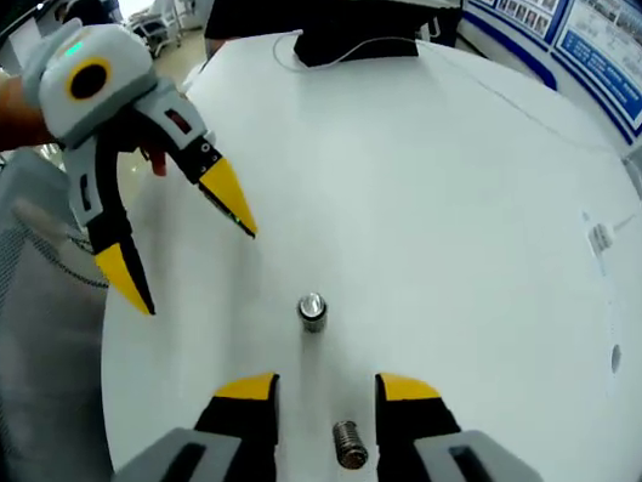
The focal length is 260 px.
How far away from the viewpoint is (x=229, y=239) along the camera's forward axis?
8.06 inches

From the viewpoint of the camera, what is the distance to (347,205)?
218mm

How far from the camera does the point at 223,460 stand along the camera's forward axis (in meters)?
0.04

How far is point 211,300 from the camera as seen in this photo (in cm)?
18.2

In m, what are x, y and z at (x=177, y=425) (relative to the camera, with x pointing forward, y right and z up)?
(0.136, -0.113, -0.140)

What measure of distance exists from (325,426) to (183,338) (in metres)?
0.12

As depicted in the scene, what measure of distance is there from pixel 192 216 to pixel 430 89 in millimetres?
367

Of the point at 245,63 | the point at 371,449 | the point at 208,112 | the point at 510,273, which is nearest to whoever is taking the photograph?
the point at 371,449

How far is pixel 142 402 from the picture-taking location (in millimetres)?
141

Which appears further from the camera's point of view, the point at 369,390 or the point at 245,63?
the point at 245,63

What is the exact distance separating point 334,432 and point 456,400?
0.10 m

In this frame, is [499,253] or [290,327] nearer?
[290,327]

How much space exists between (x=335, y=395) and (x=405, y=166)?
21.4cm

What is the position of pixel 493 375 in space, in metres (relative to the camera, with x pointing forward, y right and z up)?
(0.150, 0.139, -0.107)

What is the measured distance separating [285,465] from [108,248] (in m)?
0.19

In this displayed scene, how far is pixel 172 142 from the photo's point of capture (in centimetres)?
13.7

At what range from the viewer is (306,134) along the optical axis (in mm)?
260

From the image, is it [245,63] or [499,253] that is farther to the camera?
[245,63]

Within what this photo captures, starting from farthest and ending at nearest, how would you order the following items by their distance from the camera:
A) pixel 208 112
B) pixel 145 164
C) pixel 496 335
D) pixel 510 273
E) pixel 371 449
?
pixel 208 112, pixel 145 164, pixel 510 273, pixel 496 335, pixel 371 449

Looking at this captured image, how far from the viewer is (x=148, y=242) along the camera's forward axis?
205 millimetres

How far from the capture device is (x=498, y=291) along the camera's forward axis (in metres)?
0.18

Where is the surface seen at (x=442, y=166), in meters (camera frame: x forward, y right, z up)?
(0.241, 0.127, 0.080)

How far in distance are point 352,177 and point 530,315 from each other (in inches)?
8.48
